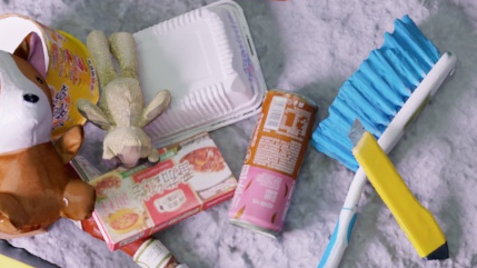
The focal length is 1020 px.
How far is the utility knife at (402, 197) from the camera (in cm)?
100.4
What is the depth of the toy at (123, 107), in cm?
106.4
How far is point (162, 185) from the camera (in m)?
1.067
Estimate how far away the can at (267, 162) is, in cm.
105.8
